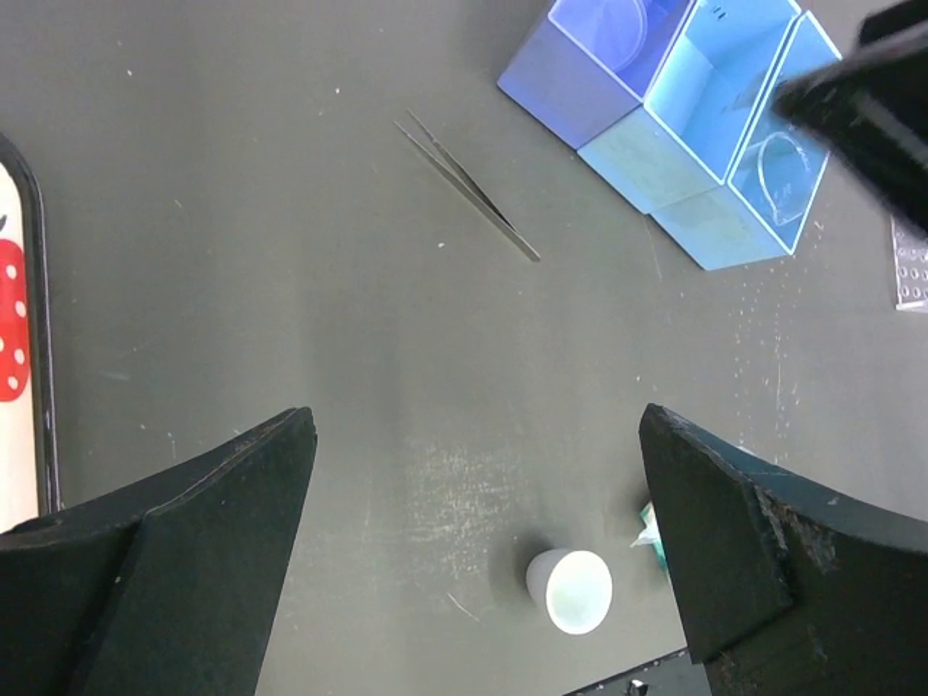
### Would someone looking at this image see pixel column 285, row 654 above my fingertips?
No.

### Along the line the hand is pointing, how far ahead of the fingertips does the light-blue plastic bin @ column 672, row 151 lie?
Approximately 236 mm.

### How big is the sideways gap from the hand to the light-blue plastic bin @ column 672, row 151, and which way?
120 mm to the right, approximately.

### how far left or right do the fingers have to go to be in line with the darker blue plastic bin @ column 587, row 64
I'd say 63 mm to the right.

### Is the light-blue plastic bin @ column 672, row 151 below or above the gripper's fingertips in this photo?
The light-blue plastic bin @ column 672, row 151 appears above the gripper's fingertips in the photo.

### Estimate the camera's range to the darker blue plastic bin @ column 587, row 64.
The depth is 321 mm.

